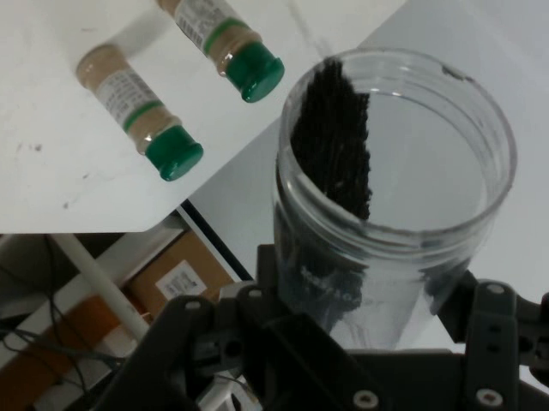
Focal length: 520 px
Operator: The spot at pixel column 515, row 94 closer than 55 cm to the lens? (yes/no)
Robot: No
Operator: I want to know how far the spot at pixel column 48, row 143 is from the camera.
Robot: Approx. 42.0 cm
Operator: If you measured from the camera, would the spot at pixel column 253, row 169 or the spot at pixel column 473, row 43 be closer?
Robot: The spot at pixel column 473, row 43
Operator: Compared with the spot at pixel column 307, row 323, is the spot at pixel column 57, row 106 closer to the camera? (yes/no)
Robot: No
